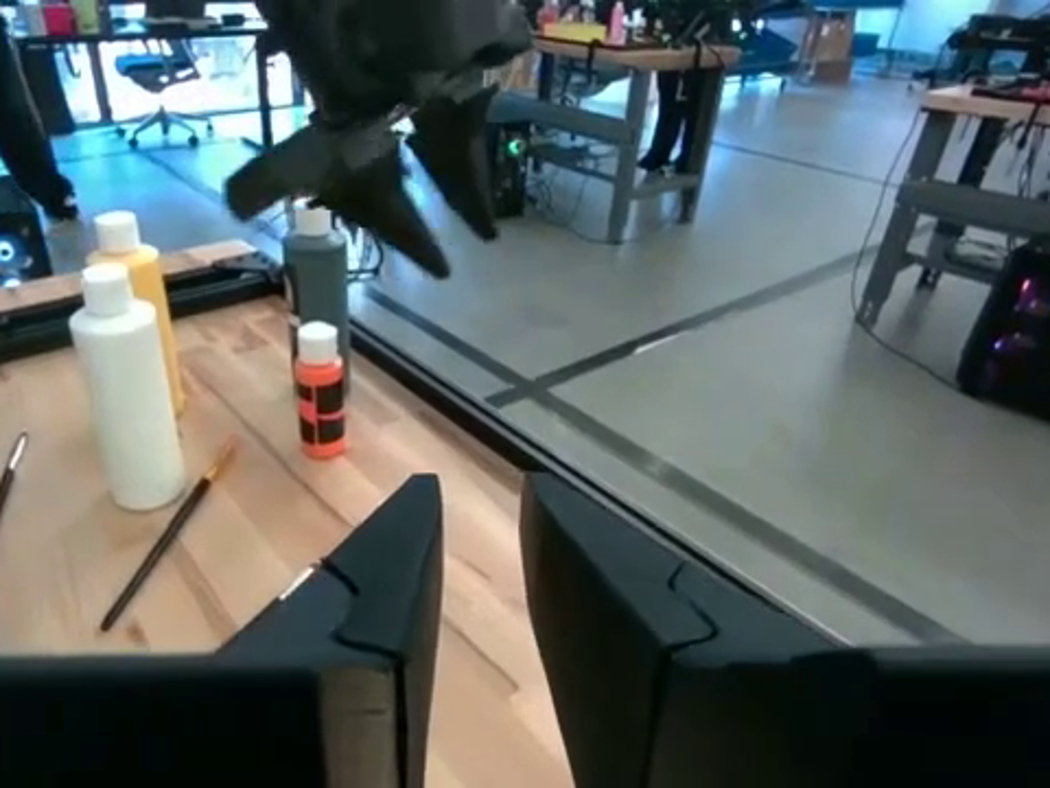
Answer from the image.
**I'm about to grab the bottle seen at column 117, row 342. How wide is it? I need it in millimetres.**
Approximately 44 mm.

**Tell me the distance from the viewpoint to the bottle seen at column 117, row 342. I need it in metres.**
I'd say 0.414 m.

